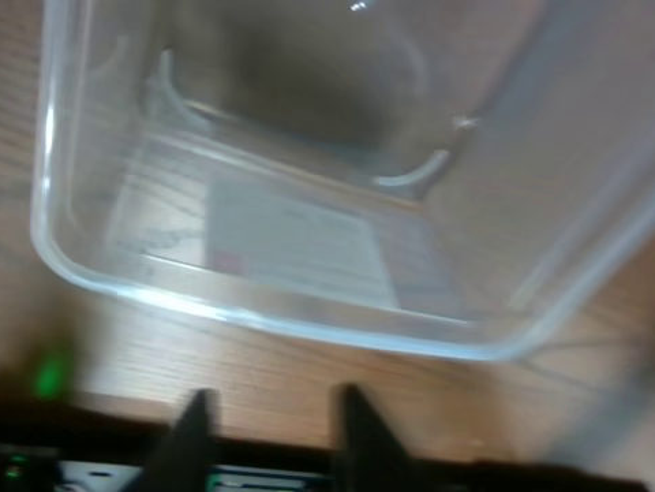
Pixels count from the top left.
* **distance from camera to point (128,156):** 207 mm
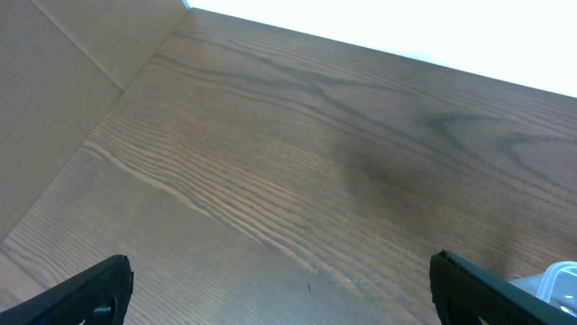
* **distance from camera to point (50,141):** 460 mm
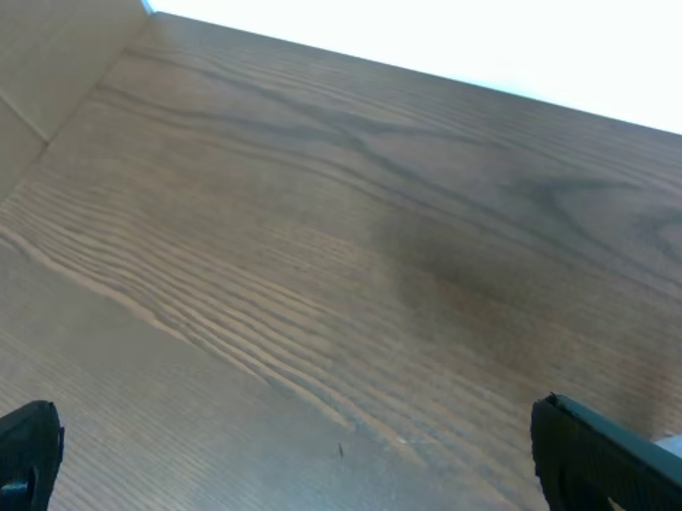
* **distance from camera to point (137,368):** 394 mm
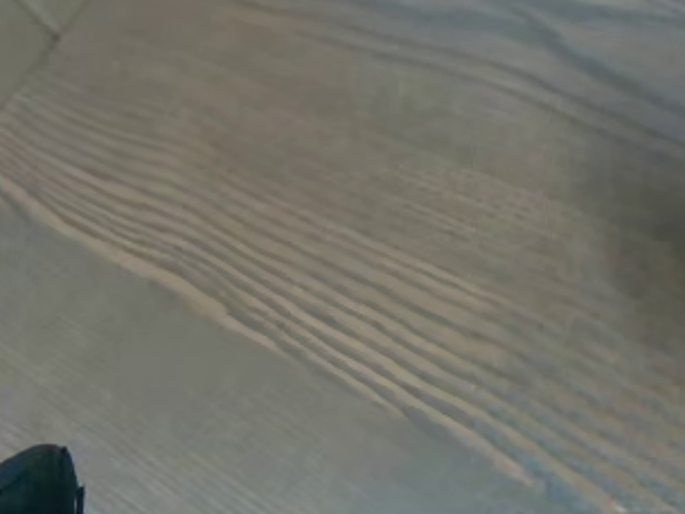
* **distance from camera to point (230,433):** 417 mm
